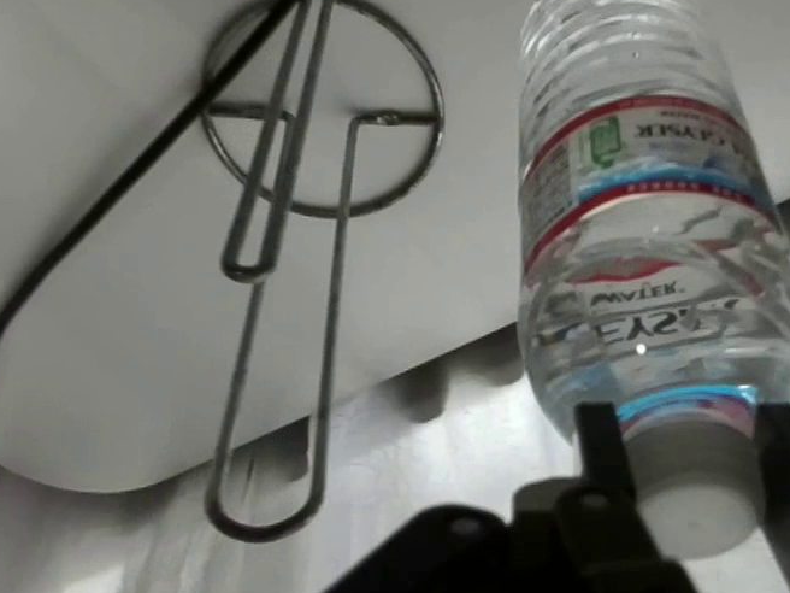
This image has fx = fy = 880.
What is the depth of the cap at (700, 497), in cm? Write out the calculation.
Actual size ~ 2.5 cm
Edges: (686, 421), (711, 555)
Size in pixels = sqrt((711 - 686)**2 + (555 - 421)**2) = 136 px
Distance from the camera = focal length * actual size / size in pixels = 880 * 2.5 / 136 = 16.2 cm
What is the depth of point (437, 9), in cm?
43.6
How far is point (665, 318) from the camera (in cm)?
17.5
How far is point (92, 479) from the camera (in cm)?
65.4
